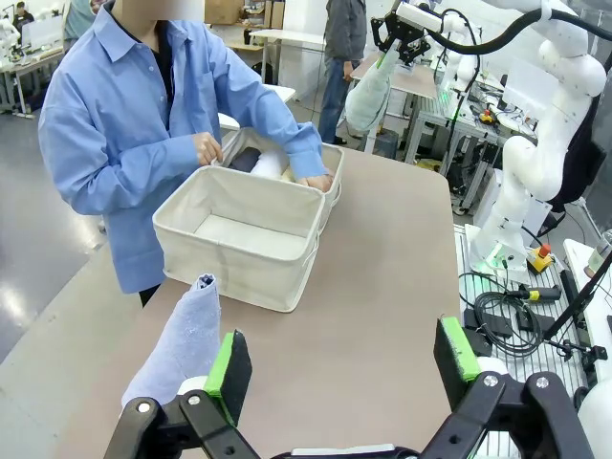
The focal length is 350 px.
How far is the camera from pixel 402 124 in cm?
348.1

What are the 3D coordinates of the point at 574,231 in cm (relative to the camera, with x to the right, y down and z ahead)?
(264.4, -2.6, 267.6)

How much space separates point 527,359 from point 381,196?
618mm

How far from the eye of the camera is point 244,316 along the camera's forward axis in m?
0.611

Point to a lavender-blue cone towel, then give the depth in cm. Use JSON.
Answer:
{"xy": [181, 344], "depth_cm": 41.1}

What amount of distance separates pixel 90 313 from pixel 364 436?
62.12 inches

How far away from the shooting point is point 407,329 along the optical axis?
2.069 feet

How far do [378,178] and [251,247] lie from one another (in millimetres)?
502

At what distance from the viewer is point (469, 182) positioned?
2648mm

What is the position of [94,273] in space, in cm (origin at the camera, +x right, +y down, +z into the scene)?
(-119.4, 21.8, 170.3)

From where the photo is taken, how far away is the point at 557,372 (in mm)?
715

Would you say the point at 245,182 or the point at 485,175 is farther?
the point at 485,175

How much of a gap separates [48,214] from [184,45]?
216.3cm

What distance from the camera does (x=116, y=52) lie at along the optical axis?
51.7 centimetres

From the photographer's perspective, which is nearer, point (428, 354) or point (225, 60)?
point (428, 354)

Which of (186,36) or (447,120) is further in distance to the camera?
(447,120)

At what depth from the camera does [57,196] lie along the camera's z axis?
7.247 ft

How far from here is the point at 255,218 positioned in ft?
2.567
